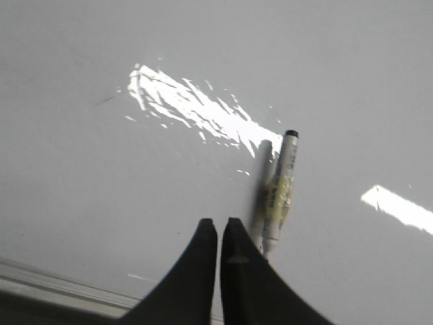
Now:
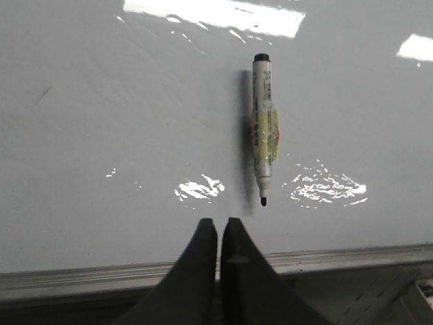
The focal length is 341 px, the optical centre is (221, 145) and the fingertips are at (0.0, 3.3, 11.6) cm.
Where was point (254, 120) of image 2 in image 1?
[273, 184]
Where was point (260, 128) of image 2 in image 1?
[278, 192]
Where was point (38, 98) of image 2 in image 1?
[99, 101]
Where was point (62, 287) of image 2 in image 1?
[45, 292]
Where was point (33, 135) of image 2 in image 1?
[82, 130]
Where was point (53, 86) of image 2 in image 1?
[115, 97]
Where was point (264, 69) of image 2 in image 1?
[293, 142]
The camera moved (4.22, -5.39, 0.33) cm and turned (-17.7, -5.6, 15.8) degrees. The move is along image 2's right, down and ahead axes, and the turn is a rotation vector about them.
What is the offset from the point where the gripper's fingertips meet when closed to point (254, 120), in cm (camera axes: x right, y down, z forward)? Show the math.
Match in image 1: (273, 184)
Lens distortion: small
With the camera's turn undone = (273, 184) rotated by (17.7, 5.6, -15.8) degrees = (303, 57)
Disparity in y = 57 - 120 = -63 px
Pixels from centre = 57 - 145 = -88 px
Depth = (focal length · move down - pixels from centre · move ahead) / disparity = (341 · (-5.39) - (-88) · 0.33) / (-63) = (-1837.99 - (-29.04)) / (-63) = -1808.95 / (-63) = 28.7 cm
Right of the camera = (x - centre x) · depth / focal length = (254 - 221) · 28.7 / 341 = 2.8 cm
Down from the camera = (y - centre y) · depth / focal length = (120 - 145) · 28.7 / 341 = -2.1 cm
Offset = (right, down, depth) - fingertips = (2.8, -2.1, 28.7) - (0.0, 3.3, 11.6) = (2.8, -5.4, 17.1) cm
Is that point where the fingertips would close? no
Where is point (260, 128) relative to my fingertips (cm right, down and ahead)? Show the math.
Match in image 1: (278, 192)
Lens distortion: small
With the camera's turn undone = (278, 192) rotated by (17.7, 5.6, -15.8) degrees = (310, 64)
Disparity in y = 64 - 128 = -64 px
Pixels from centre = 64 - 145 = -81 px
Depth = (focal length · move down - pixels from centre · move ahead) / disparity = (341 · (-5.39) - (-81) · 0.33) / (-64) = (-1837.99 - (-26.73)) / (-64) = -1811.26 / (-64) = 28.3 cm
Right of the camera = (x - centre x) · depth / focal length = (260 - 221) · 28.3 / 341 = 3.2 cm
Down from the camera = (y - centre y) · depth / focal length = (128 - 145) · 28.3 / 341 = -1.4 cm
Offset = (right, down, depth) - fingertips = (3.2, -1.4, 28.3) - (0.0, 3.3, 11.6) = (3.2, -4.7, 16.7) cm
Is that point where the fingertips would close? no
